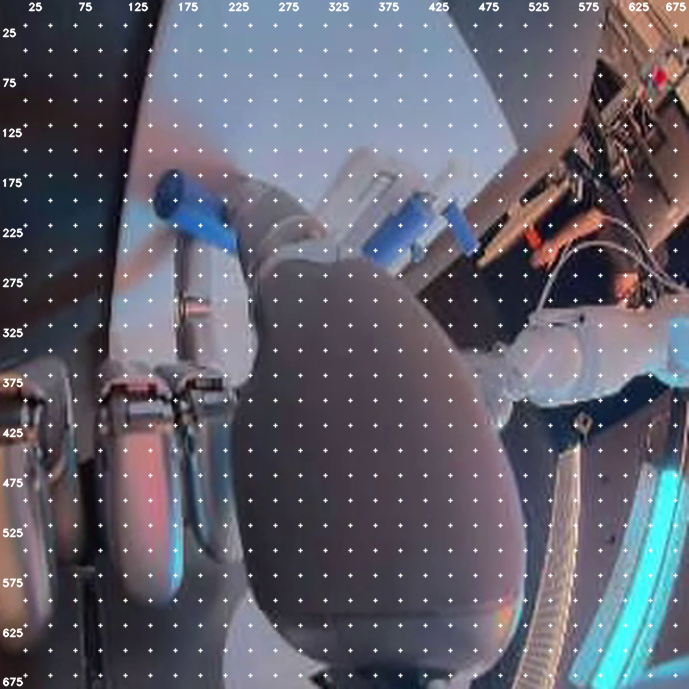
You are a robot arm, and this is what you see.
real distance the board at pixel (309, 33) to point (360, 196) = 0.08 m.
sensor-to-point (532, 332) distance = 0.44 m.
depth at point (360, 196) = 0.16 m.
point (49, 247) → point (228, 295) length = 0.11 m.
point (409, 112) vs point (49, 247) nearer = Point (49, 247).
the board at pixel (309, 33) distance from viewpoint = 0.08 m.
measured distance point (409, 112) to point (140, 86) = 0.13 m.
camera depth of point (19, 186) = 0.05 m.
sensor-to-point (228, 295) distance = 0.18 m.
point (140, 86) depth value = 0.06 m.
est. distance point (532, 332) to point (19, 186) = 0.54 m.
